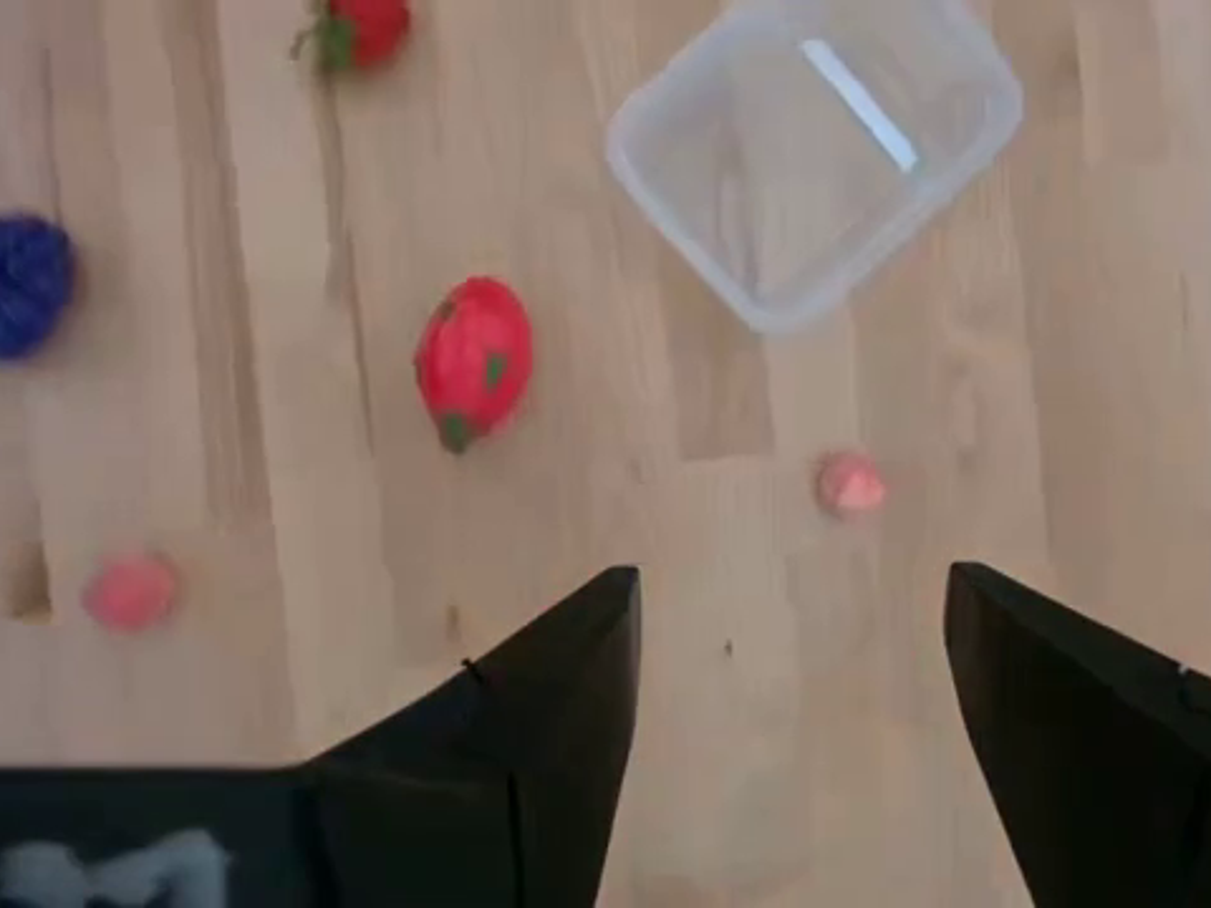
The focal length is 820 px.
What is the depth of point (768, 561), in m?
0.40
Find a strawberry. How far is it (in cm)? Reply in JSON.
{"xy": [475, 354], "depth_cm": 33.8}
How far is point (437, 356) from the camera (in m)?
0.34
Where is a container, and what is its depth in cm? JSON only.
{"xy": [823, 117], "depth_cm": 41.0}
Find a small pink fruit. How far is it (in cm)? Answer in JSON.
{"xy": [851, 490], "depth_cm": 40.1}
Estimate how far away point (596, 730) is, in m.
0.08
